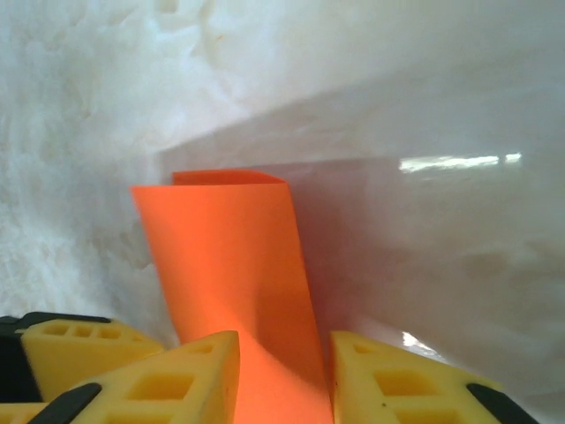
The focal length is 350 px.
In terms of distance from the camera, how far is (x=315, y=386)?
12.1 cm

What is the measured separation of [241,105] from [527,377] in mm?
112

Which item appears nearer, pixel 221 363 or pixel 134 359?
pixel 221 363

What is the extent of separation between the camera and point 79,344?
15.2 centimetres

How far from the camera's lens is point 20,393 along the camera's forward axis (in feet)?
0.477

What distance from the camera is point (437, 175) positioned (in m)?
0.086

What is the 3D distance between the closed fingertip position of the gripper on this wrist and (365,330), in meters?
0.029

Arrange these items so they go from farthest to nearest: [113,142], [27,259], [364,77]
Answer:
[27,259] > [113,142] > [364,77]

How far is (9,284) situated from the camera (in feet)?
1.172

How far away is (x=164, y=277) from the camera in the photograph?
163mm

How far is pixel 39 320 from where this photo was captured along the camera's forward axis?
164 mm

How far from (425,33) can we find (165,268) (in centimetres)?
13.4

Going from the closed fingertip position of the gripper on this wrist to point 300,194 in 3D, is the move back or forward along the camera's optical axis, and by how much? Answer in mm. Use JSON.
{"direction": "forward", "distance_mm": 18}

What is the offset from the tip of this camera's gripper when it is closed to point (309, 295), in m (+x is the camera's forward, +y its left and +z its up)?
(0.023, -0.008, 0.009)

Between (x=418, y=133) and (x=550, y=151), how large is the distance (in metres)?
0.028

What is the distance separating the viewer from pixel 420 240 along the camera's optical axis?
92mm

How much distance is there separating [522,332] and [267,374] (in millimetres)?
86

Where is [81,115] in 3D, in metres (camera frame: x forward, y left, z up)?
(0.188, 0.110, 0.055)

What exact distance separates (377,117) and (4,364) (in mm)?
173

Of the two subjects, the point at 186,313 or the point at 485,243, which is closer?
the point at 485,243

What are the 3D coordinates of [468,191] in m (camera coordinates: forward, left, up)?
(0.082, -0.044, 0.006)

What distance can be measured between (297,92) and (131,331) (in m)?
0.141

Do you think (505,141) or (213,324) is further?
(213,324)

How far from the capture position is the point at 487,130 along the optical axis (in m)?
0.077

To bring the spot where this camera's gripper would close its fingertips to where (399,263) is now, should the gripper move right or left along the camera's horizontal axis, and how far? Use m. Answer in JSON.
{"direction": "right", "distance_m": 0.032}

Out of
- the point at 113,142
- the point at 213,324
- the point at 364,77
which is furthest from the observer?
the point at 113,142

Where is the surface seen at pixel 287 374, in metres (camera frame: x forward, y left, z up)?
(0.126, -0.002, -0.058)
